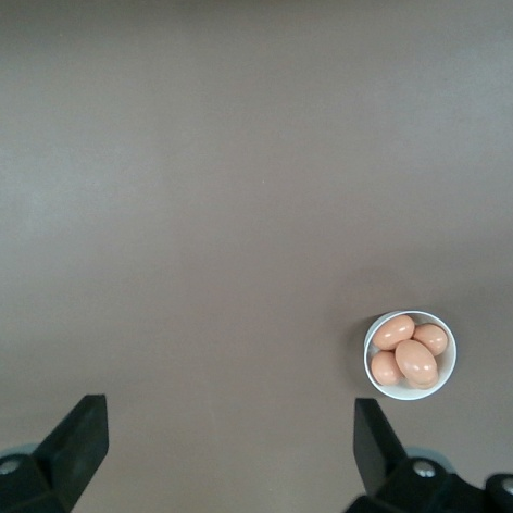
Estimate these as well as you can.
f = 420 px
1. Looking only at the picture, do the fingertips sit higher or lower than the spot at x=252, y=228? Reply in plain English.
The fingertips are lower in the picture.
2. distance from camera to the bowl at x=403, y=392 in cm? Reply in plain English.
I'd say 54.2 centimetres.
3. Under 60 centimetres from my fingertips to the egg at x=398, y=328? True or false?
True.
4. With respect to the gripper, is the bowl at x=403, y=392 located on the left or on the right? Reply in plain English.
That's right.
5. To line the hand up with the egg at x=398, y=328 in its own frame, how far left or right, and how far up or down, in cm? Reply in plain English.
Move the gripper 18.7 centimetres right and 7.8 centimetres down.
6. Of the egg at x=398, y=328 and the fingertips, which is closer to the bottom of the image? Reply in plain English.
The fingertips are nearer the bottom of the image than the egg at x=398, y=328.
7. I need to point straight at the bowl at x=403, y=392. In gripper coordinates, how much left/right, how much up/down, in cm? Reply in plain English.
You'd move 19.7 centimetres right and 16.3 centimetres down.
